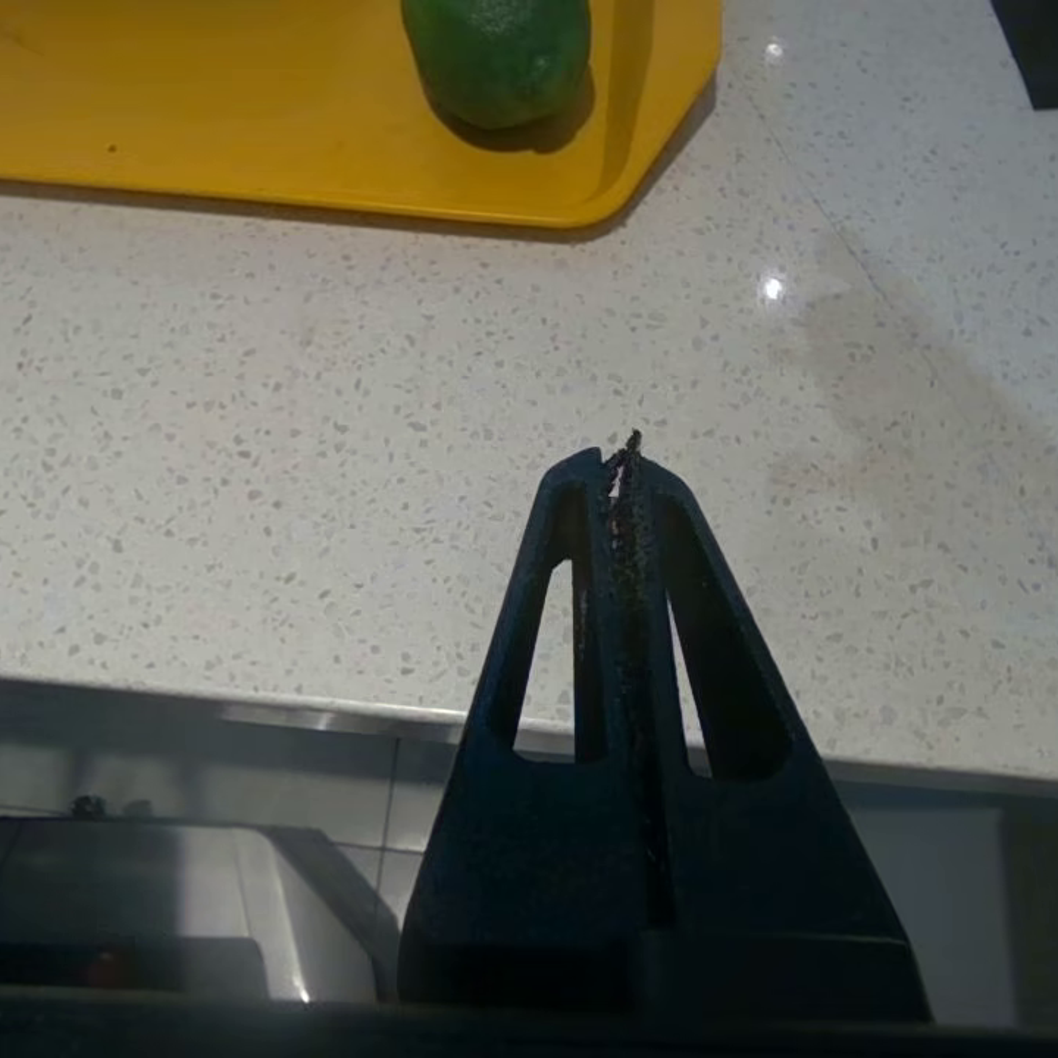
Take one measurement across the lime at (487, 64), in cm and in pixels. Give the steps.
Actual size ~ 5.8 cm
Opposite edges: (416, 64), (587, 64)
Apparent size = 587 - 416 = 171 px
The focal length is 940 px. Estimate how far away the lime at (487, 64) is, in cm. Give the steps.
Distance = focal length * actual size / apparent size = 940 * 5.8 / 171 = 31.9 cm
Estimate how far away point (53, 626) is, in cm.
28.2
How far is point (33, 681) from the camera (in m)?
0.278
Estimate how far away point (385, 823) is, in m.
1.112
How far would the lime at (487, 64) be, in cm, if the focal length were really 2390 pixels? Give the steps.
Distance = focal length * actual size / apparent size = 2390 * 5.8 / 171 = 81.1 cm
